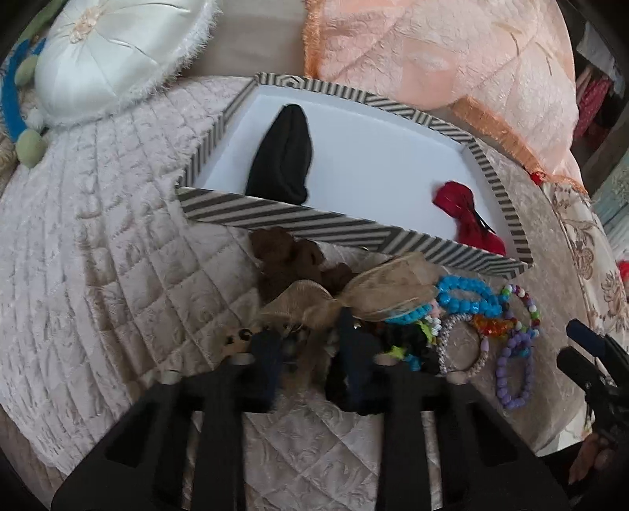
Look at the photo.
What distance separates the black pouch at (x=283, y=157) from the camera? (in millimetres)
~151 millimetres
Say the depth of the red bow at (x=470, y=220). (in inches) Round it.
~8 inches
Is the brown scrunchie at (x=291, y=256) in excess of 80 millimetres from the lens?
yep
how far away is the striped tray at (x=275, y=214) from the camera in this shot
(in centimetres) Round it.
~15 centimetres
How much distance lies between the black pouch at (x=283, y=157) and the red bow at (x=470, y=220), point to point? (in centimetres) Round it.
~19 centimetres
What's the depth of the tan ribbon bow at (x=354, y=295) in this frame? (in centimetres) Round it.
~12 centimetres
